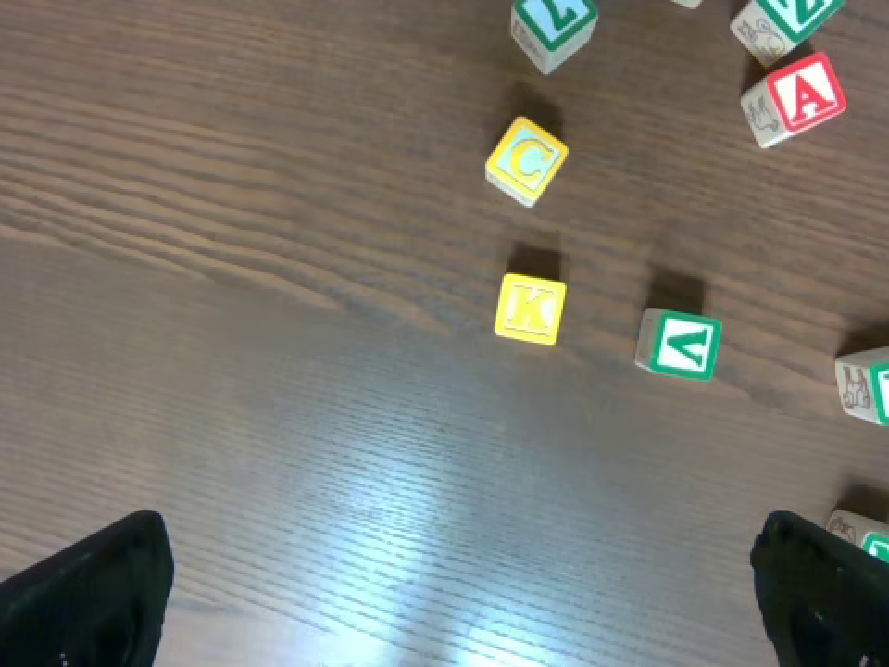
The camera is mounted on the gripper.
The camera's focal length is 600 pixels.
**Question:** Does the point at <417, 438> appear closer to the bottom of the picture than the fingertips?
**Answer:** no

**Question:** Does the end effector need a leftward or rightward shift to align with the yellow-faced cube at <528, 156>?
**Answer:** right

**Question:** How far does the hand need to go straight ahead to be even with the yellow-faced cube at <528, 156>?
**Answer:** about 22cm

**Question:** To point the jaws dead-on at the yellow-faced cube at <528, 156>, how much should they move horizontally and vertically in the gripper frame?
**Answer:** right 3cm, up 2cm

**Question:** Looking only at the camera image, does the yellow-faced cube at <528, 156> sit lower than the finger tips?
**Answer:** no

